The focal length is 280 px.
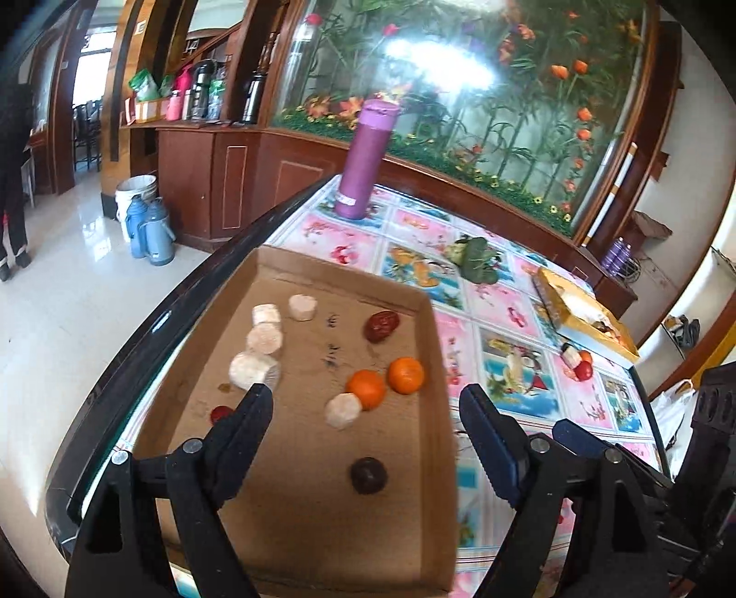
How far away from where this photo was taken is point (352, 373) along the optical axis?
24.7 cm

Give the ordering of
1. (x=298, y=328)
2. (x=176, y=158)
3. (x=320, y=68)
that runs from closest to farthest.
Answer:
1. (x=298, y=328)
2. (x=320, y=68)
3. (x=176, y=158)

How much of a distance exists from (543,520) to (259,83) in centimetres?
164.0

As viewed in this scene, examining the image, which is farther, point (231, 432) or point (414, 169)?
point (414, 169)

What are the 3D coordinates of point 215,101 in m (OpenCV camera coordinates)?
(-0.806, -1.108, 1.040)

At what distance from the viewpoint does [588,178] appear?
1.07 metres

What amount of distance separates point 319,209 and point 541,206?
1.31 m

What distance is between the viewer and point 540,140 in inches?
40.78

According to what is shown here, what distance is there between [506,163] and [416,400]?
138.9 centimetres

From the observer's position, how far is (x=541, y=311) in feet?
1.51

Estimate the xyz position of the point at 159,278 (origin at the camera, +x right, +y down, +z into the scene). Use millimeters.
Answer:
(-1073, -159, 1173)

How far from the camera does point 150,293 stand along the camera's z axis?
1.09 meters

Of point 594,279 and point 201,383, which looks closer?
point 201,383

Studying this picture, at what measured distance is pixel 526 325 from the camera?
0.41m

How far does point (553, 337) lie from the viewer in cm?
40.6

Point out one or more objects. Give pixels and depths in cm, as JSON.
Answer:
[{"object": "box lid", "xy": [427, 460], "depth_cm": 19.7}]

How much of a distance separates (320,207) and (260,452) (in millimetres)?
423

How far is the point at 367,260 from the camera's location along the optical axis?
40.1 cm
